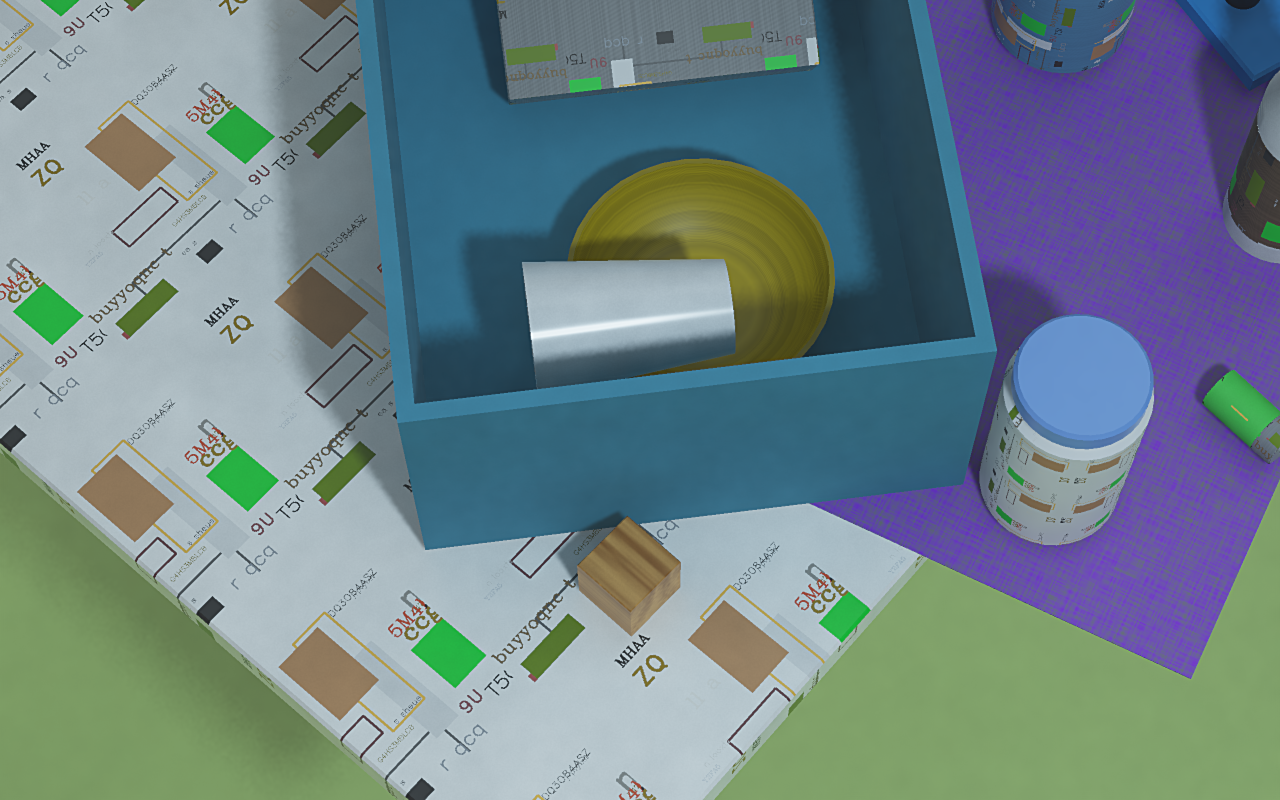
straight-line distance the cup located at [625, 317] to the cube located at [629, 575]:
0.14 m.
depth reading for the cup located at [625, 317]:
1.43 m.
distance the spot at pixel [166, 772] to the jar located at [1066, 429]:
1.18 m.
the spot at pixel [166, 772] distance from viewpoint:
2.31 m.
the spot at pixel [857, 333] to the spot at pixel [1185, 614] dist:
0.24 m.
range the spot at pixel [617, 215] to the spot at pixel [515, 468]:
0.20 m.
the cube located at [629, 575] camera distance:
1.44 m.
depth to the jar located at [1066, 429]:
1.36 m.
